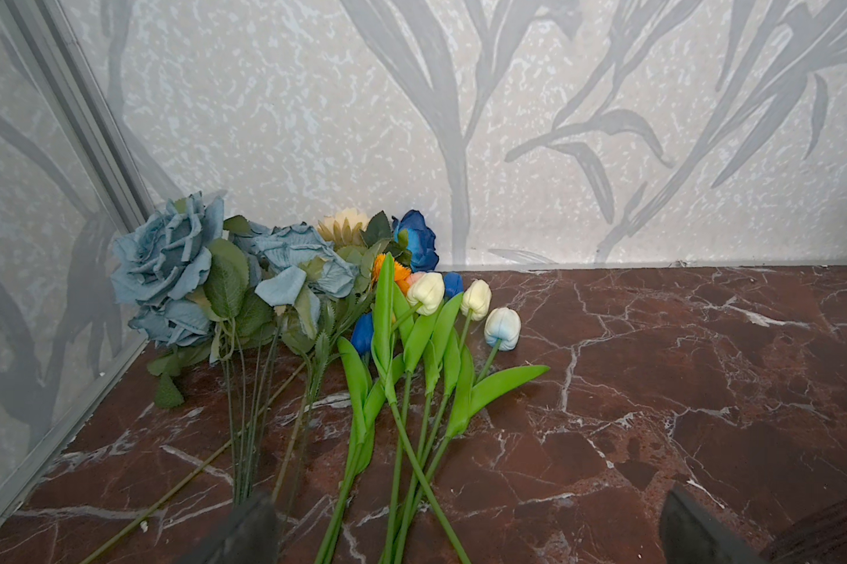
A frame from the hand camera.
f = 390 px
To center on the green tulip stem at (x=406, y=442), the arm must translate left.
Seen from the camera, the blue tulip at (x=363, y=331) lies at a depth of 379 mm.
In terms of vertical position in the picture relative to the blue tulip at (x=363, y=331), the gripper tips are further down.
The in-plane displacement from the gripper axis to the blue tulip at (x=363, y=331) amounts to 97 mm left and 113 mm down.
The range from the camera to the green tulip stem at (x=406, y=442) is 301 mm.
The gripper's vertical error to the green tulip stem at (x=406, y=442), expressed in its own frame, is 144 mm down.
